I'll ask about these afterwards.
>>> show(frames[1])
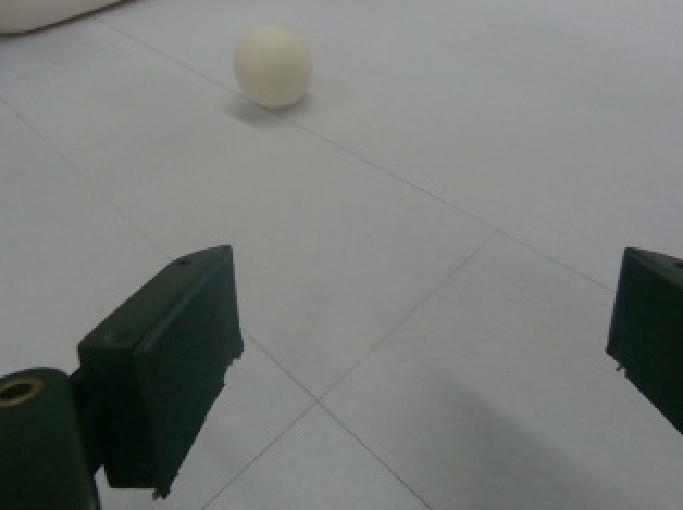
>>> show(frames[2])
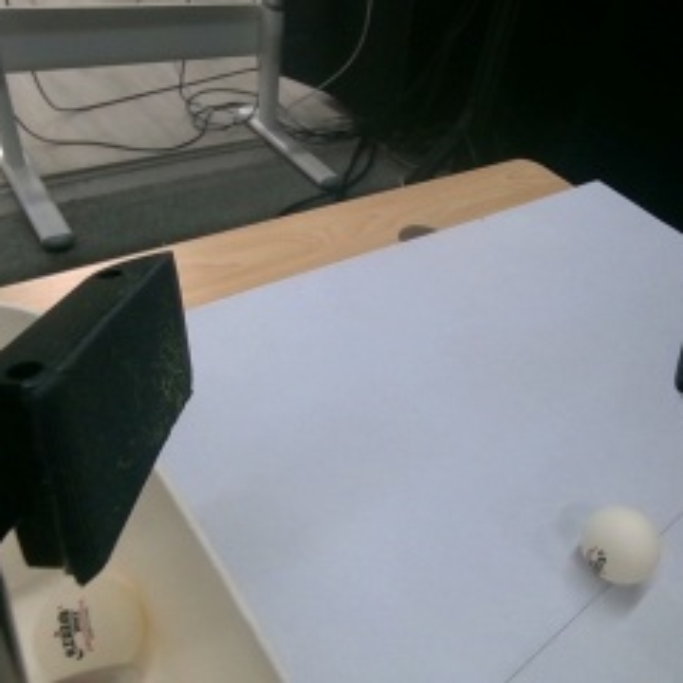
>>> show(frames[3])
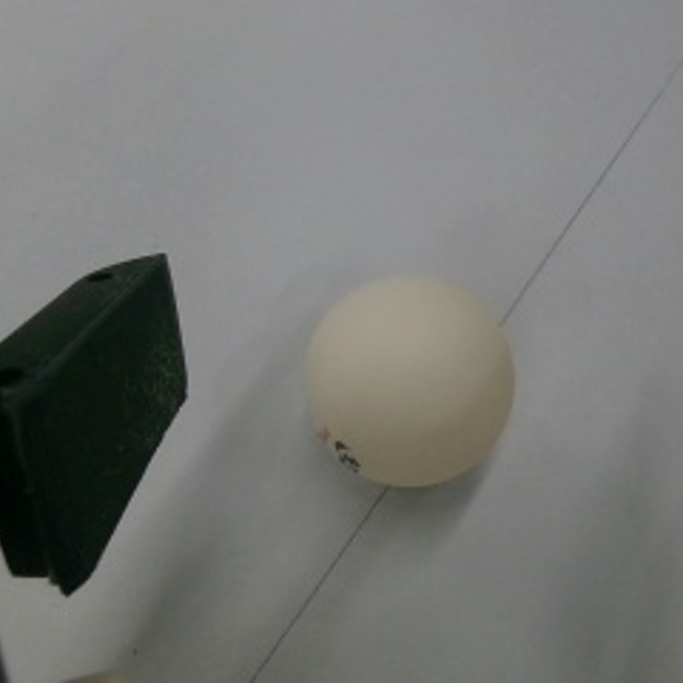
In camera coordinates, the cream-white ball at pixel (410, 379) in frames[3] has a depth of 10.1 cm.
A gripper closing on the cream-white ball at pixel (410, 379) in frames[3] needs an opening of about 3.6 cm.
